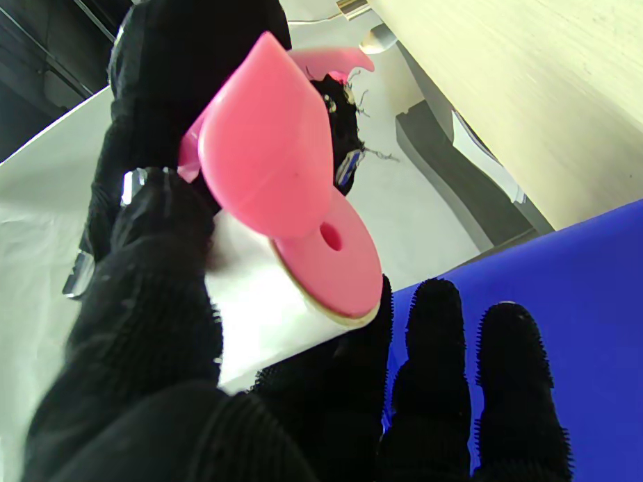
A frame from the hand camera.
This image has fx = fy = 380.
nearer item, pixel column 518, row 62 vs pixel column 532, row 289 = pixel column 532, row 289
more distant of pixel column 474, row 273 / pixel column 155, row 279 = pixel column 474, row 273
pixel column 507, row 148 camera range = 0.484 meters
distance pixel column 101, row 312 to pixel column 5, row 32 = 4.889 meters
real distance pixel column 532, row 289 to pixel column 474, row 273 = 0.039 meters
